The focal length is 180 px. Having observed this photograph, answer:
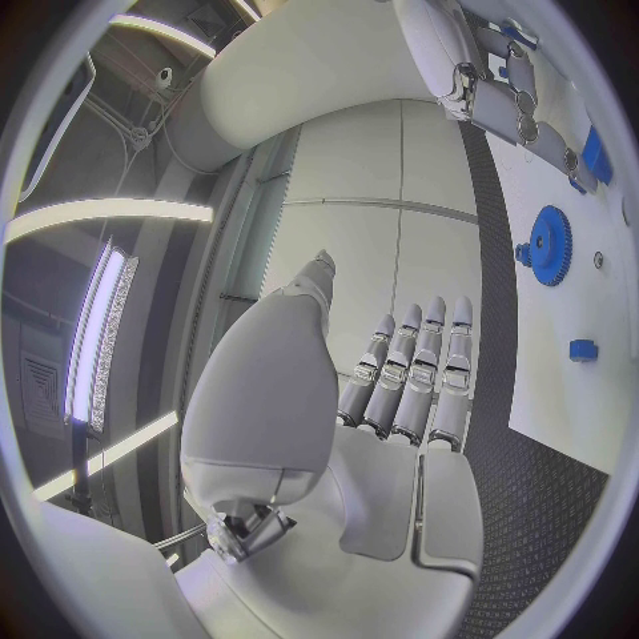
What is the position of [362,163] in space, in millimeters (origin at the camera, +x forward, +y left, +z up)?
(1103, -293, 920)

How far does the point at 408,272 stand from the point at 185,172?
254.3cm

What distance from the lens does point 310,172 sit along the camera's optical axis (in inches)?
49.75

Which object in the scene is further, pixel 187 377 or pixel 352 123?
pixel 187 377

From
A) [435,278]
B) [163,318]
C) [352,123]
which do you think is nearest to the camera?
[435,278]

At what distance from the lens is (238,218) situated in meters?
1.902

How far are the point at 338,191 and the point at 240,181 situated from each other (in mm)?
1440

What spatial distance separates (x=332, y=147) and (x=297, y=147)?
1.144 feet

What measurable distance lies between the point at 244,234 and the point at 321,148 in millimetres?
1212

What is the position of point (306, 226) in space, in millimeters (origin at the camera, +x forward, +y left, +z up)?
(1228, 111, 544)

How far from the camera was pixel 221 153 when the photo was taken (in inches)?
56.53

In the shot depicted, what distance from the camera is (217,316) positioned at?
183.6cm

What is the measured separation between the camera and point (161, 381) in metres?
1.535

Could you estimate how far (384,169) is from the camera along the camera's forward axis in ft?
3.416

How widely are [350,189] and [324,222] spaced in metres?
0.269

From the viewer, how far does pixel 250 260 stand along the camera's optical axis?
1.858 m

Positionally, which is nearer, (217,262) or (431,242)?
(431,242)

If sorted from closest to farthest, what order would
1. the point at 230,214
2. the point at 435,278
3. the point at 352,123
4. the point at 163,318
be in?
the point at 435,278, the point at 352,123, the point at 163,318, the point at 230,214

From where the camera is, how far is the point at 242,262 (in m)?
1.904

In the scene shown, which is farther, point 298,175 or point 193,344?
point 193,344

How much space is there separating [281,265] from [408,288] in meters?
0.866

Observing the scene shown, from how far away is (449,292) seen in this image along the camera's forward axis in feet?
2.802

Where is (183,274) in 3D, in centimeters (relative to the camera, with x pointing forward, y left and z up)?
(163.2, 154.3, 41.5)
